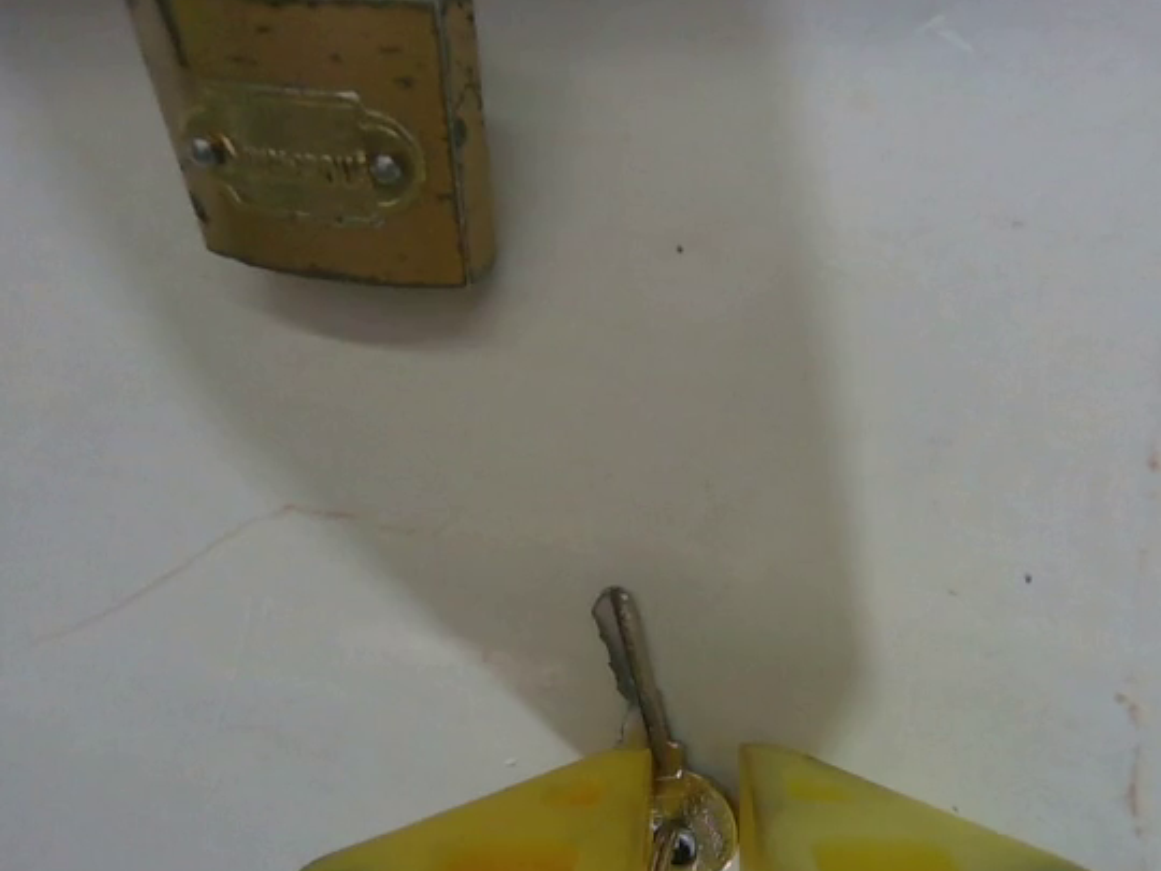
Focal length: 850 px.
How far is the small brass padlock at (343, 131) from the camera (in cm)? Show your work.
Real size ≈ 2.9 cm
Endpoints: (168, 131), (484, 131)
Size in the image = 484 - 168 = 316 px
Depth = focal length × real size / size in the image = 850 × 2.9 / 316 = 7.8 cm
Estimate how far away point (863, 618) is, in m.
0.09
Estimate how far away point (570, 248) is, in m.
0.09
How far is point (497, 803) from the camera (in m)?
0.08
